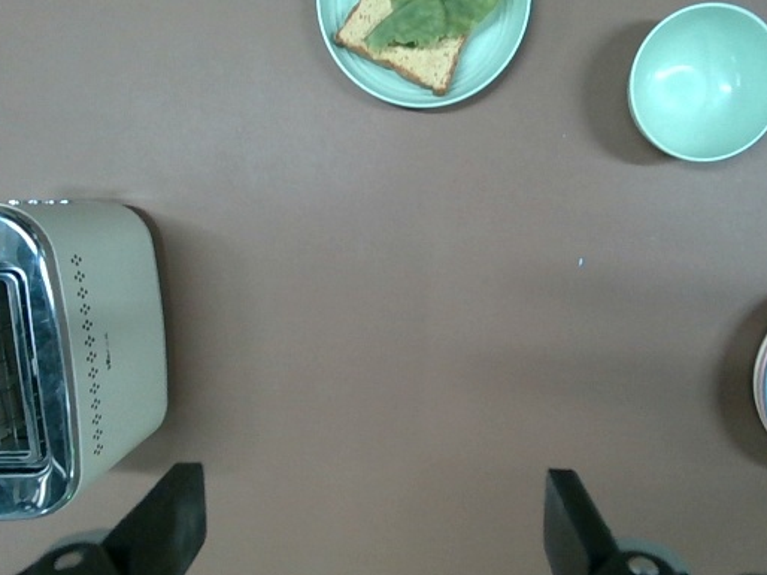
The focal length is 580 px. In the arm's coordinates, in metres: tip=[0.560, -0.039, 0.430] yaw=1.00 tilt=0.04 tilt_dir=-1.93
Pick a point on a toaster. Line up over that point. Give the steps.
Toaster: at (44, 286)
Spot straight below the gripper: (420, 301)
Error right in the picture ~ -0.275 m
Error up in the picture ~ 0.038 m
Picture right, in the arm's axes = (cos(yaw), sin(yaw)) = (cos(1.00), sin(1.00)) = (0.540, 0.841)
Picture up, in the arm's axes = (-sin(yaw), cos(yaw)) = (-0.841, 0.540)
Move = error right * picture right + error up * picture up = -0.275 * (0.540, 0.841) + 0.038 * (-0.841, 0.540) = (-0.180, -0.211) m
Target = tip + move = (0.560, -0.039) + (-0.180, -0.211) = (0.380, -0.250) m
Distance to move = sqrt((-0.180)**2 + (-0.211)**2) = 0.277 m
Lined up already (within 0.02 m)? 0.277 >= 0.02, so no
